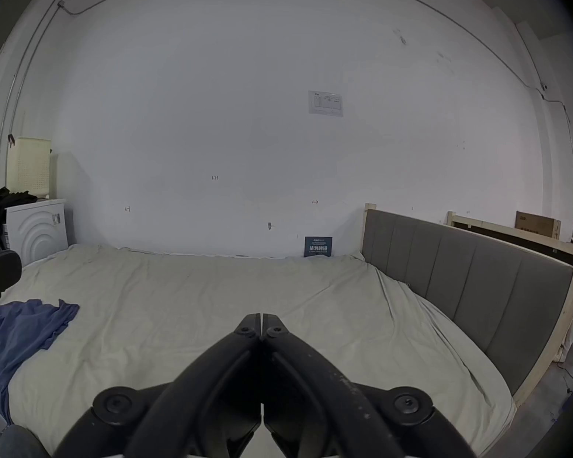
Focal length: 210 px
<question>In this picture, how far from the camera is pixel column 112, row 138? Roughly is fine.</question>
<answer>approximately 102cm</answer>
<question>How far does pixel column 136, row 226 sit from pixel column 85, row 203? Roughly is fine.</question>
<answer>approximately 55cm</answer>
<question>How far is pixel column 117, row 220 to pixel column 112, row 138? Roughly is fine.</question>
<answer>approximately 59cm</answer>
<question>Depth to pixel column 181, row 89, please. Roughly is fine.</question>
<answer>approximately 103cm</answer>
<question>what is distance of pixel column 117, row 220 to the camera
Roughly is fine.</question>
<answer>approximately 113cm</answer>
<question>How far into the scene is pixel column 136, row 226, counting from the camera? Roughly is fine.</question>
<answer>approximately 115cm</answer>
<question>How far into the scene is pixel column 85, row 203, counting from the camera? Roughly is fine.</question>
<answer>approximately 107cm</answer>
